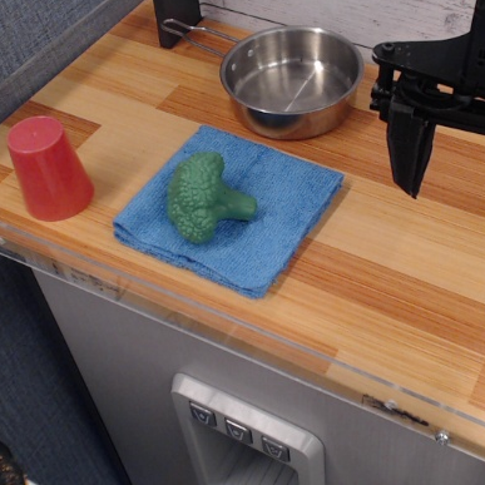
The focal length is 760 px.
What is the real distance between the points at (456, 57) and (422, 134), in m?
0.03
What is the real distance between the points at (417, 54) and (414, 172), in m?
0.05
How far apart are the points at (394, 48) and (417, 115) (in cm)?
2.9
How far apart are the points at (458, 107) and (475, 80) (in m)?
0.02
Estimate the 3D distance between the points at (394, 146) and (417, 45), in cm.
4.2
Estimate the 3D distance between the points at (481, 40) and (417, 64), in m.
0.03
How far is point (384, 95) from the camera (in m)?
0.31
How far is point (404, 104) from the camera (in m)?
0.30
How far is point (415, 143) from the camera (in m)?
0.31
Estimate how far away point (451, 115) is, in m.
0.31
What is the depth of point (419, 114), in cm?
30.3
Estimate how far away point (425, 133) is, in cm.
32.0
